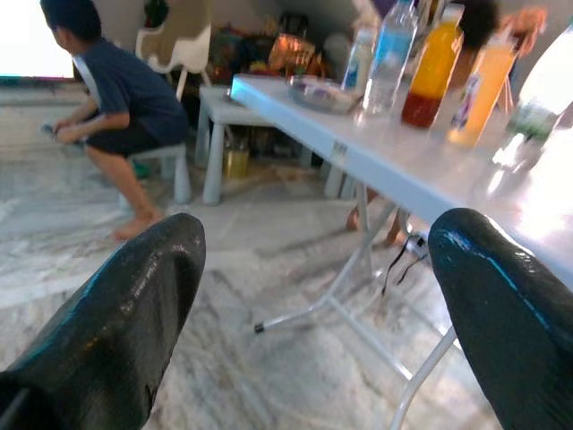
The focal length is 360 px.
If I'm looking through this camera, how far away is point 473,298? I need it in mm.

Its depth is about 80mm.

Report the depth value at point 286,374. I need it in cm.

Roughly 101.6cm from the viewpoint.

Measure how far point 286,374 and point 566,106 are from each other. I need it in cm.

I get 88.2cm.

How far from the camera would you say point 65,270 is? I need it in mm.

It's 1246mm away.

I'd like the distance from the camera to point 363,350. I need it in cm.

Roughly 112.4cm from the viewpoint.

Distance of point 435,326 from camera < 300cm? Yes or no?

Yes

